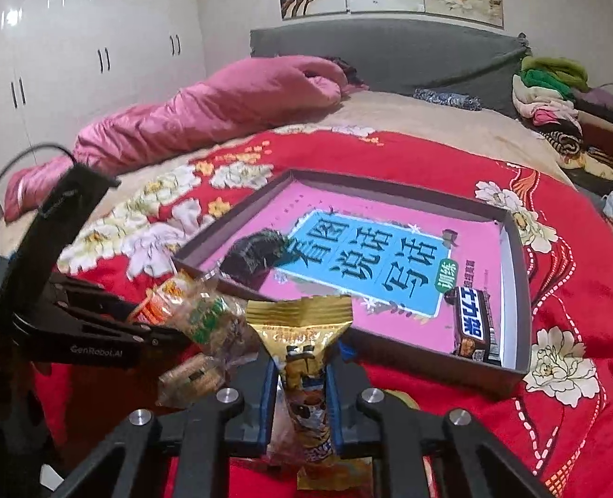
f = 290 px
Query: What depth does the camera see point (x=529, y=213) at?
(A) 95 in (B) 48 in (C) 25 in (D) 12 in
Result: D
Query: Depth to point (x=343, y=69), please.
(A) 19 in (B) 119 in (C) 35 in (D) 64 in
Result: D
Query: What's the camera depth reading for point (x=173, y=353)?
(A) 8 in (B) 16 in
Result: A
